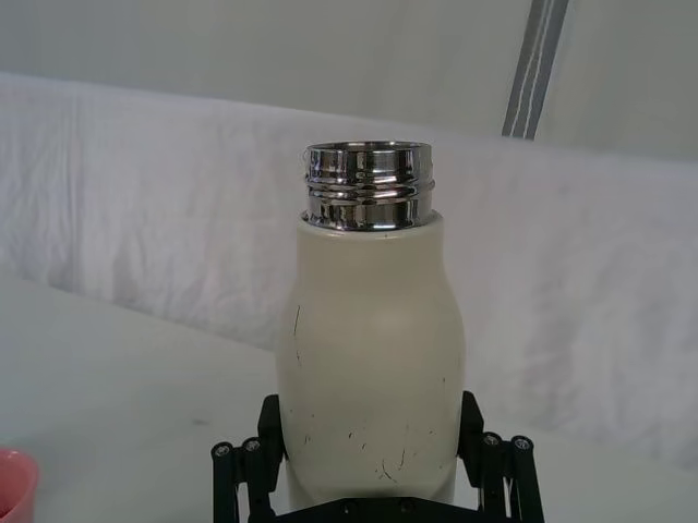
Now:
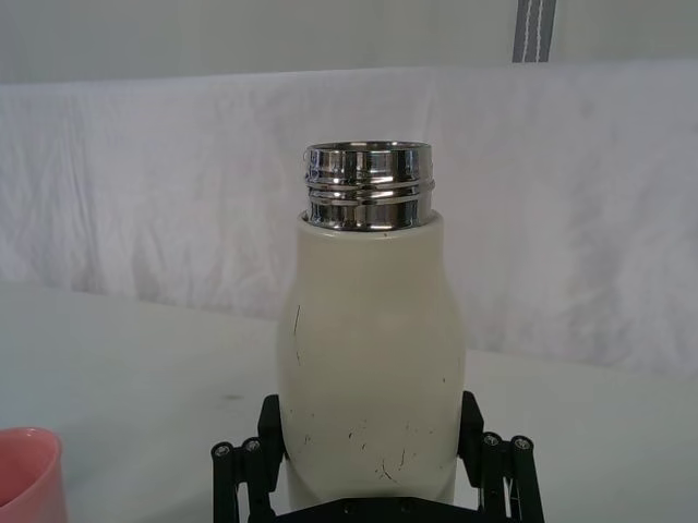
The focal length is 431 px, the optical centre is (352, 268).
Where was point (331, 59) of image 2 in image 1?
[335, 93]
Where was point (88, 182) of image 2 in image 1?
[81, 181]
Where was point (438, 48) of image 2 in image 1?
[438, 100]
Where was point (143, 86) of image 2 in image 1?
[150, 99]
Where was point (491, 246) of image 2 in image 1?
[463, 300]
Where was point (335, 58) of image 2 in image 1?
[339, 93]
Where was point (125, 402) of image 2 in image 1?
[95, 415]
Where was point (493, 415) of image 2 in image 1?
hidden
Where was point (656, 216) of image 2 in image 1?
[613, 294]
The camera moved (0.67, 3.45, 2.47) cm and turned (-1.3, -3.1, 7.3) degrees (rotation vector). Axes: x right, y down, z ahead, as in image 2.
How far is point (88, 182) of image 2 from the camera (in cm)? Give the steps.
Same point in image 1: (81, 181)
Lens distortion: small
With the camera's turn undone = (81, 181) rotated by (1.3, 3.1, -7.3) degrees = (102, 207)
Disparity in y = 207 - 182 = 25 px
Pixels from centre = 207 - 268 = -61 px
Depth = (focal length * move down - pixels from centre * move ahead) / disparity = (431 * 3.45 - (-61) * 2.47) / 25 = (1486.95 - (-150.67)) / 25 = 1637.62 / 25 = 65.5 cm
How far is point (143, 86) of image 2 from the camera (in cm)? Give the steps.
Same point in image 1: (150, 99)
Lens distortion: small
With the camera's turn undone = (150, 99) rotated by (1.3, 3.1, -7.3) degrees = (156, 117)
Disparity in y = 117 - 86 = 31 px
Pixels from centre = 117 - 268 = -151 px
Depth = (focal length * move down - pixels from centre * move ahead) / disparity = (431 * 3.45 - (-151) * 2.47) / 31 = (1486.95 - (-372.97)) / 31 = 1859.92 / 31 = 60.0 cm
